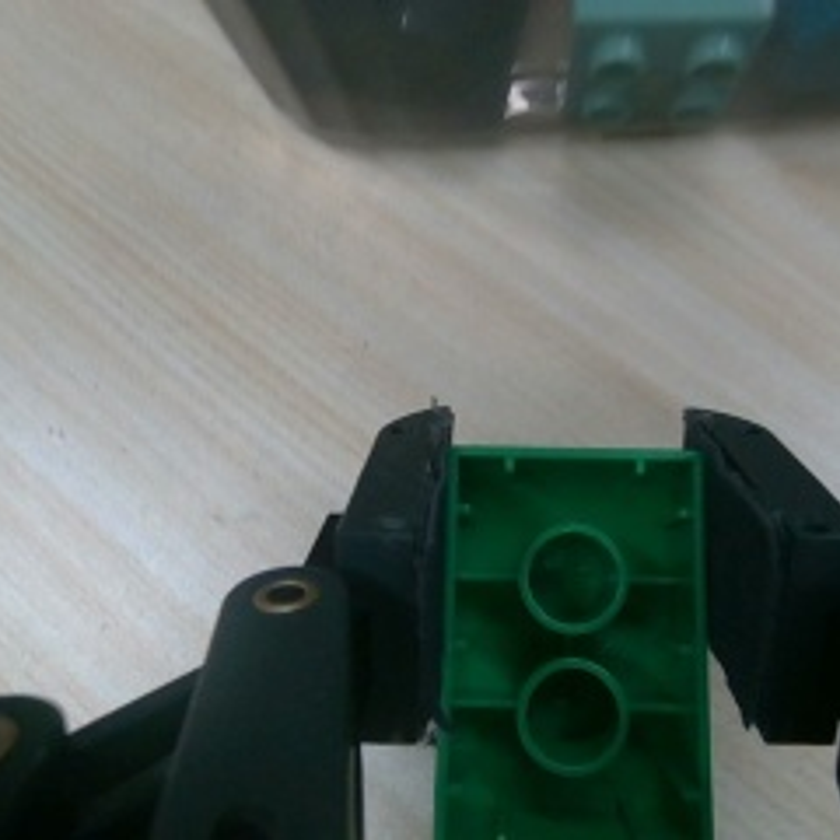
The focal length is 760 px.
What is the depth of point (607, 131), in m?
0.152
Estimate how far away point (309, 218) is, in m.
0.151
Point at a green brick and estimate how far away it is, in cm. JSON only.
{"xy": [568, 614], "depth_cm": 8.4}
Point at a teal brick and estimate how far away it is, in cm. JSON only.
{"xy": [663, 57], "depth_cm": 12.7}
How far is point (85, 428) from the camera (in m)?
0.141
